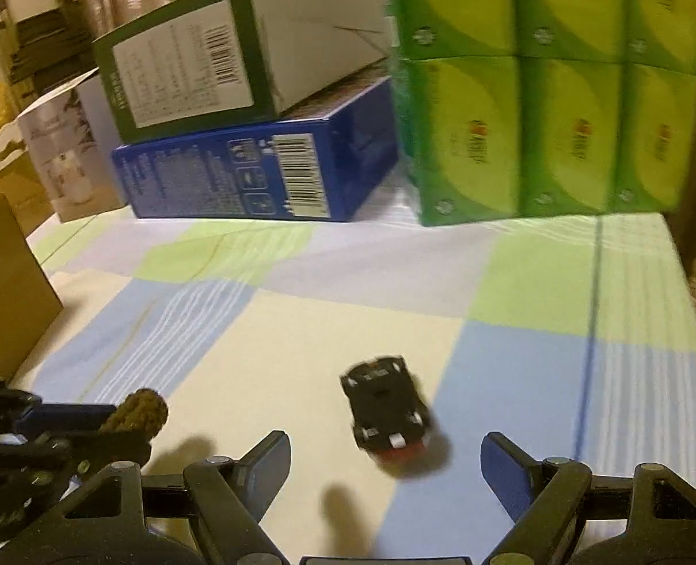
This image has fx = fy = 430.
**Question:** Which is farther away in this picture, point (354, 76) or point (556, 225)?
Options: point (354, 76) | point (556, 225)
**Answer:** point (354, 76)

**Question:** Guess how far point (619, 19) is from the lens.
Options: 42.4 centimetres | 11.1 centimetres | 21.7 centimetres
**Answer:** 21.7 centimetres

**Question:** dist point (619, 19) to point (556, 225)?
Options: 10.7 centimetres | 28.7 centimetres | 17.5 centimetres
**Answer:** 17.5 centimetres

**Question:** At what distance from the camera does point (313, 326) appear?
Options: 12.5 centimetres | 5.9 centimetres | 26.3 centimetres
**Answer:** 26.3 centimetres

